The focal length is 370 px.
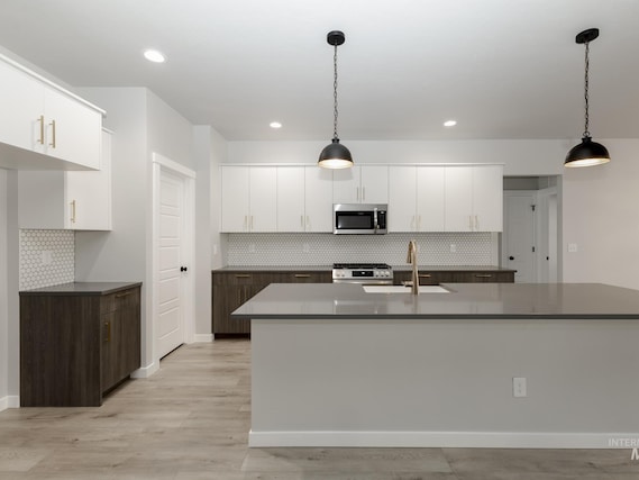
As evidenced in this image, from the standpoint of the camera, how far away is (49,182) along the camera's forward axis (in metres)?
2.88

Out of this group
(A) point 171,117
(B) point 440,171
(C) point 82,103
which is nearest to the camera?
(C) point 82,103

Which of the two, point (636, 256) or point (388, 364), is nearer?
point (388, 364)

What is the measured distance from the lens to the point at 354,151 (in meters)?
5.20

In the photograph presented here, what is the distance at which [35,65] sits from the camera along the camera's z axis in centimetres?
308

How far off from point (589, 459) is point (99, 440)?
293cm

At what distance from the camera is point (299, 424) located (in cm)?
225

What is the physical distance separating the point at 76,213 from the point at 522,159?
17.3 ft

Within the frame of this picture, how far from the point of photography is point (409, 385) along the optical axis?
2.22m

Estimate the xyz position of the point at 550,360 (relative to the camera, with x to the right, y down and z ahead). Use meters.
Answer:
(1.37, 0.71, 2.15)

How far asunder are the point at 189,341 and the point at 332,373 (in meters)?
2.90

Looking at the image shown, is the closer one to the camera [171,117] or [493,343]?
[493,343]

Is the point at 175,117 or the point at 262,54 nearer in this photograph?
the point at 262,54

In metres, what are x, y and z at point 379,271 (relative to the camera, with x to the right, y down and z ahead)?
(0.74, 0.39, 4.59)

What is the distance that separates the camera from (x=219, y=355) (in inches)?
161

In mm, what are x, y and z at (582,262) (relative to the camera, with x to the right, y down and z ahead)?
(3663, 314, 5047)

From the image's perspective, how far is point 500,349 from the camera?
7.15 ft

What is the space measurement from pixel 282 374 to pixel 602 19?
2.99 m

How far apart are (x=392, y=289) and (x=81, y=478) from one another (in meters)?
2.30

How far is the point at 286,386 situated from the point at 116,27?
8.43ft

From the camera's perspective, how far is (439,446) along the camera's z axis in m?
2.19

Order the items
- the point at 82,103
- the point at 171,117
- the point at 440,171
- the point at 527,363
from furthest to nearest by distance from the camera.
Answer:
1. the point at 440,171
2. the point at 171,117
3. the point at 82,103
4. the point at 527,363

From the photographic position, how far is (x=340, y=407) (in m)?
2.24
